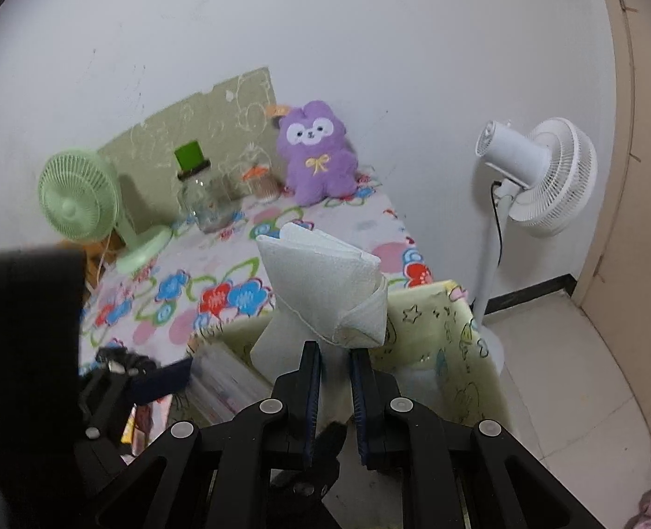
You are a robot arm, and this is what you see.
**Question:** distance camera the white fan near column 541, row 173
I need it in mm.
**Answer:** 445

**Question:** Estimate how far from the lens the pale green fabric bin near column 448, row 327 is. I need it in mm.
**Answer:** 176

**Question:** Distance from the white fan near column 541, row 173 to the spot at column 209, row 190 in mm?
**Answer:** 669

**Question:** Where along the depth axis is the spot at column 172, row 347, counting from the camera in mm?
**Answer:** 329

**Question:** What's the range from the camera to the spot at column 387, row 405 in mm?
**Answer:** 75

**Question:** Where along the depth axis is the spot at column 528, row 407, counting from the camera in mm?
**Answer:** 701

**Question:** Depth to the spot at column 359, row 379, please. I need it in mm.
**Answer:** 90

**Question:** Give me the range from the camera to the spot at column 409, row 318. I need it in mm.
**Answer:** 186

